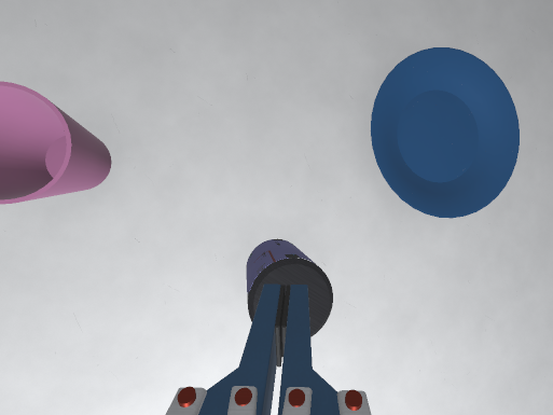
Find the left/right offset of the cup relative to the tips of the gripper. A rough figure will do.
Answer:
Left by 246 mm
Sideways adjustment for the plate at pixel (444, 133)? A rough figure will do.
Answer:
Right by 183 mm
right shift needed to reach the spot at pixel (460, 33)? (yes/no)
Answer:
Yes
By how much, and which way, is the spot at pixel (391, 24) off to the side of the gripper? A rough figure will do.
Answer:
Right by 110 mm
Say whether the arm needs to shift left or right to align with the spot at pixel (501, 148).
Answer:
Right
